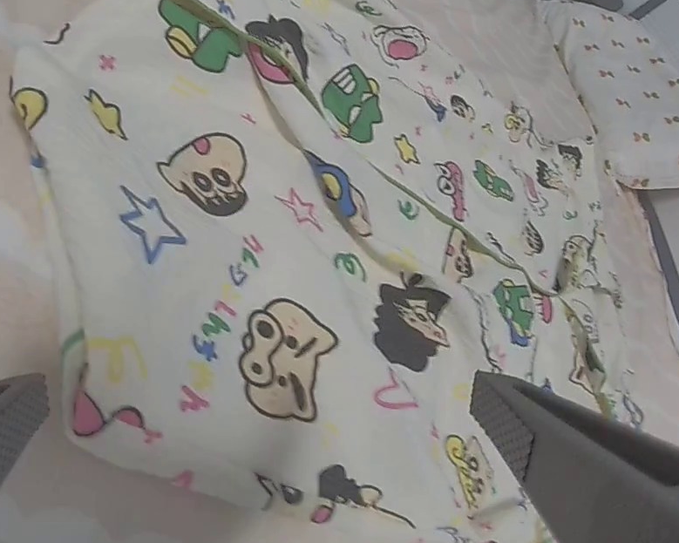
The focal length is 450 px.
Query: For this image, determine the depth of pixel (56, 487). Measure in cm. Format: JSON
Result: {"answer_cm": 11.2}
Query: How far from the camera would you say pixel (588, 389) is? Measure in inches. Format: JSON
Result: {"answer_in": 14.3}
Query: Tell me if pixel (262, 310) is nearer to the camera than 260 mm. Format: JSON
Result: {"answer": true}
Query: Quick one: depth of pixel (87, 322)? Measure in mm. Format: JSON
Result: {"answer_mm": 123}
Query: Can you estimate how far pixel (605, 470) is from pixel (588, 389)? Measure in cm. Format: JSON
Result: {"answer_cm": 35.1}
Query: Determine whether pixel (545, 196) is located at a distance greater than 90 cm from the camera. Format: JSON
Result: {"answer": false}
